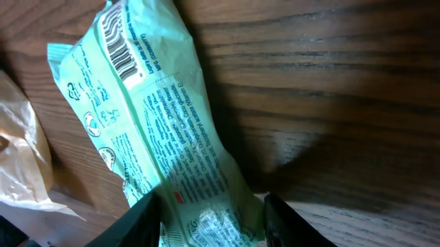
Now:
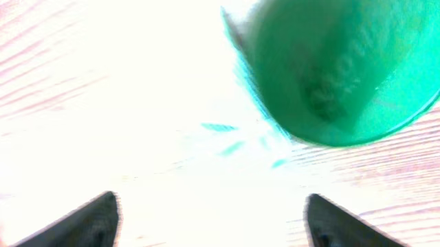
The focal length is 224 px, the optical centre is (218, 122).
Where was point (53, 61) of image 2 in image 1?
out of view
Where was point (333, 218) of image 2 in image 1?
on the gripper
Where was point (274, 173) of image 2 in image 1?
out of view
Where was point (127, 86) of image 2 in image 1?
out of view
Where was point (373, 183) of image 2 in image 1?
out of view
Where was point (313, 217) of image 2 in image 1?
on the gripper
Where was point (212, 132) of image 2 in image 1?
out of view
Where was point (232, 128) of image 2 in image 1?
out of view
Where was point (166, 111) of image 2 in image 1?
out of view
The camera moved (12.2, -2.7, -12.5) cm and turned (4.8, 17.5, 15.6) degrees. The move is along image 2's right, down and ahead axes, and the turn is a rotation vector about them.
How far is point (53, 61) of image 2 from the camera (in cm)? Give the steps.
In image 1: out of view, so can't triangulate
Estimated depth: about 17.5 cm
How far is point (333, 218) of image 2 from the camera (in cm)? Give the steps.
In image 1: it moves with the camera, so can't triangulate
Estimated depth: about 7.3 cm
